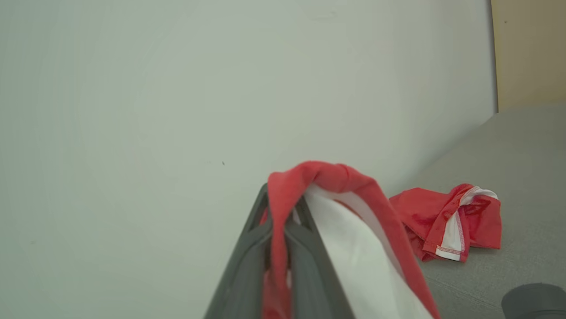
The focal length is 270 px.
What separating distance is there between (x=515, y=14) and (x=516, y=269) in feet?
3.82

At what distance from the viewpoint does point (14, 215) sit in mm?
391

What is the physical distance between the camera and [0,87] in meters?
0.38

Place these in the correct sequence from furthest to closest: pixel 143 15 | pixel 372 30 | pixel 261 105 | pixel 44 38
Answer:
pixel 372 30 > pixel 261 105 > pixel 143 15 > pixel 44 38

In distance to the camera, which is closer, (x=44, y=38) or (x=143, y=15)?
(x=44, y=38)

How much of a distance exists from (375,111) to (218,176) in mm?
543

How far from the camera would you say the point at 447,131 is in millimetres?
1113

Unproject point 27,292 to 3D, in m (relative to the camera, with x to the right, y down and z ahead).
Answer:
(-0.426, 0.220, 0.399)

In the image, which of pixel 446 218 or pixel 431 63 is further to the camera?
pixel 431 63

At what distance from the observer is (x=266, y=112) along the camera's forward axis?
640 mm

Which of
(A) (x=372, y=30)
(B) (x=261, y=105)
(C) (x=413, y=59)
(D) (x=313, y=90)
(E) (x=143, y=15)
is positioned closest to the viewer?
(E) (x=143, y=15)

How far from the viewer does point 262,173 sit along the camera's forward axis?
64.0 centimetres

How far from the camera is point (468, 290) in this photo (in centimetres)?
42.2

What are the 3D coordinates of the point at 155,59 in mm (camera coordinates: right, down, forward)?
(-237, -187, 502)

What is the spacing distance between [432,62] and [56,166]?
116.2 centimetres

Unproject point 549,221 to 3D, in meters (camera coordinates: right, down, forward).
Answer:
(0.488, 0.111, 0.466)

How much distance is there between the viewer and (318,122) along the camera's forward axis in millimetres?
729

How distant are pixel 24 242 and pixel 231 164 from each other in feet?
1.27

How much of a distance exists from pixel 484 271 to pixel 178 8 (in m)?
0.72

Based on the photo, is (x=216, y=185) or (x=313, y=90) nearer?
(x=216, y=185)

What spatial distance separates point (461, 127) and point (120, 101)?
1.29 meters

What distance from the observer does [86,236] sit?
1.469 ft

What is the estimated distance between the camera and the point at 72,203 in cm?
43.6
